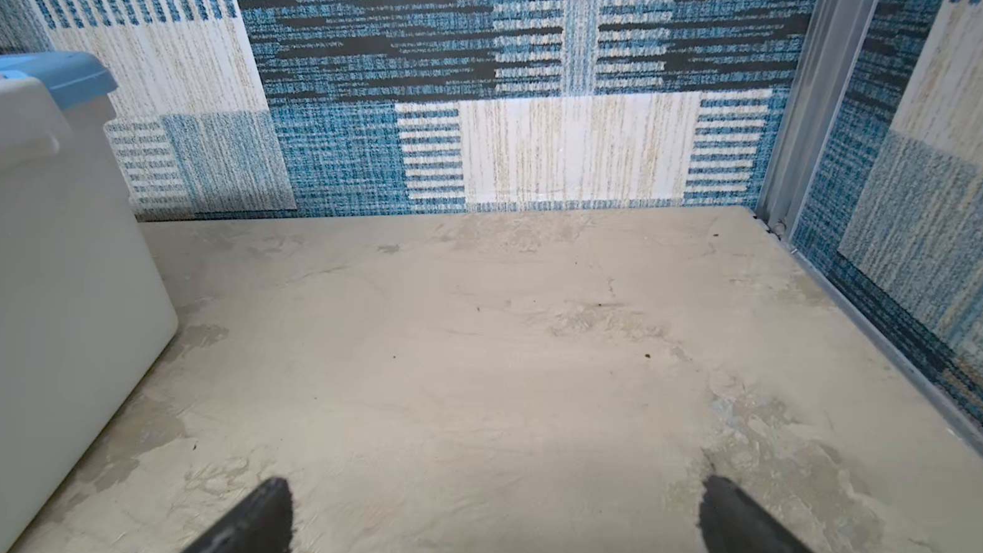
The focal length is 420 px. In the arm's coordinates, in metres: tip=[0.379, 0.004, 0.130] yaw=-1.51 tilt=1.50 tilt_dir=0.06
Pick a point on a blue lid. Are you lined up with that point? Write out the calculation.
Blue lid: pixel (74, 74)
Spot straight below the gripper: below the picture
Gap right in the picture ≈ -0.223 m
Gap up in the picture ≈ 0.193 m
Picture right, in the arm's axes = (cos(yaw), sin(yaw)) = (cos(-1.51), sin(-1.51)) = (0.061, -0.998)
Picture up, in the arm's axes = (-sin(yaw), cos(yaw)) = (0.998, 0.061)
Move = gap right × picture right + gap up × picture up = -0.223 × (0.061, -0.998) + 0.193 × (0.998, 0.061) = (0.179, 0.234) m
New position = tip + move = (0.379, 0.004) + (0.179, 0.234) = (0.558, 0.238) m
Distance to move = √(0.179² + 0.234²) = 0.295 m
Lined up (within 0.02 m)? 0.295 ≥ 0.02, so no
